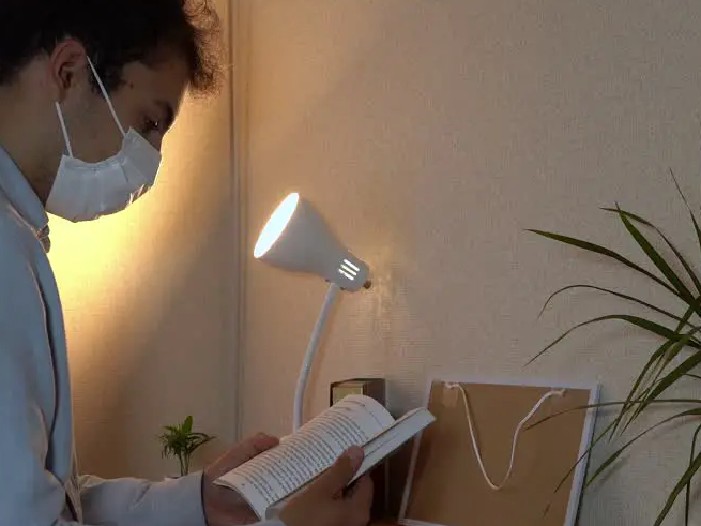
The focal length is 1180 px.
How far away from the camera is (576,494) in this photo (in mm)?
1611

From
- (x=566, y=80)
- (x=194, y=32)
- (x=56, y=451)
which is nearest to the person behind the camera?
(x=56, y=451)

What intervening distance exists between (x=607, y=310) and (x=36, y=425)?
877mm

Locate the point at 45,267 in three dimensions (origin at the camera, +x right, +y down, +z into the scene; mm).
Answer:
(-318, 5, 1227)

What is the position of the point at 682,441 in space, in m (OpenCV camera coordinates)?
(0.44, 0.24, 1.55)

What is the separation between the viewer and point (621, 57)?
5.45ft

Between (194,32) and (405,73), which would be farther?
(405,73)

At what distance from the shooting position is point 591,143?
1.70 m

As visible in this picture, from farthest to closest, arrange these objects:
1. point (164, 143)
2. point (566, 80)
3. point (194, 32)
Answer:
point (164, 143), point (566, 80), point (194, 32)

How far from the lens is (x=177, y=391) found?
235 cm

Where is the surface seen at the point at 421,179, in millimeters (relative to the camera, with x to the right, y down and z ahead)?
(120, -141, 2001)

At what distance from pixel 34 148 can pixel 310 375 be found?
0.99 m

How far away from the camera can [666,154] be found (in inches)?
62.9

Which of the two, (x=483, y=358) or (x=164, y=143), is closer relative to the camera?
(x=483, y=358)

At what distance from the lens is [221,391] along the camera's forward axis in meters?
2.42

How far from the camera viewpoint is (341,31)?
220 centimetres

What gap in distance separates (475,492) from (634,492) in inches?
9.9

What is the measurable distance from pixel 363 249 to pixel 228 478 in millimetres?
698

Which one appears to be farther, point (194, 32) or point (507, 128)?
point (507, 128)

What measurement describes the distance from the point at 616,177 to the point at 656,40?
19cm

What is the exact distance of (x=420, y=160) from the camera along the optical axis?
2004 mm

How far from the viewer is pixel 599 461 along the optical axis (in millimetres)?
1643

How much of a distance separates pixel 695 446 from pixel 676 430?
0.15 ft
